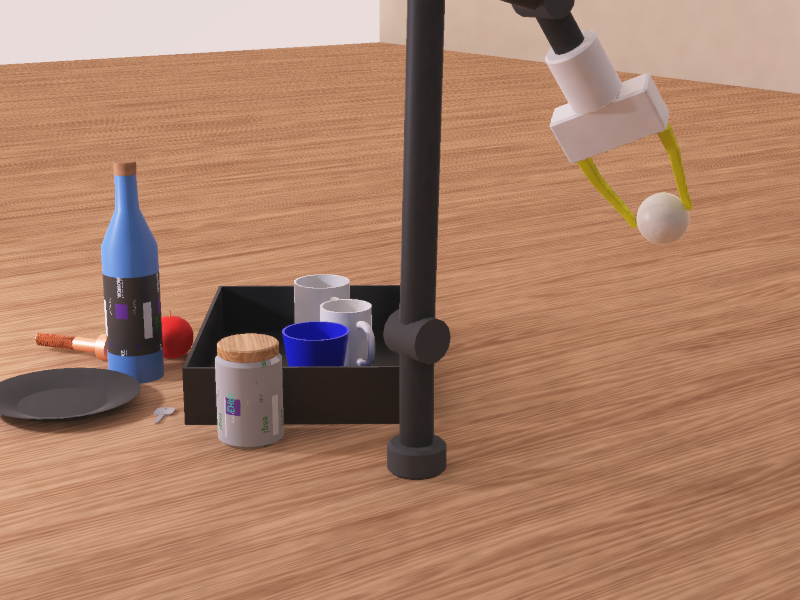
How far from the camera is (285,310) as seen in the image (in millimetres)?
2084

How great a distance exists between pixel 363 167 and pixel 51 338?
163.3cm

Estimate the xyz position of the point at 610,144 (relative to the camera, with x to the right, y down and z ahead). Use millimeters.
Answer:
(258, -191, 1673)

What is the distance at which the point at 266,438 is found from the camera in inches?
64.12

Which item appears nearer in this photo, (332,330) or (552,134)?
(332,330)

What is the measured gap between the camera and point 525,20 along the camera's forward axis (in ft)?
20.41

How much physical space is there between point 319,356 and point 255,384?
17.9cm

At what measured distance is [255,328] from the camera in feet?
6.86

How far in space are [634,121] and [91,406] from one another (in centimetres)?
77.8

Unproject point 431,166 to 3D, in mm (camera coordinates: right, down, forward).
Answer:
(34, -143, 1464)

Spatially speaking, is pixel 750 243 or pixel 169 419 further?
pixel 750 243

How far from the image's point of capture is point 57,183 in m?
3.31

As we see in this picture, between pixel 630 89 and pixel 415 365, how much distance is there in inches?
17.04

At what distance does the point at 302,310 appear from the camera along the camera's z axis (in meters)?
1.97

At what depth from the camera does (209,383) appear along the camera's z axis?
169.7cm

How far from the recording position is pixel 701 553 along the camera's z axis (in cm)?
136.1

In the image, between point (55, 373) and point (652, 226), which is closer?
point (652, 226)
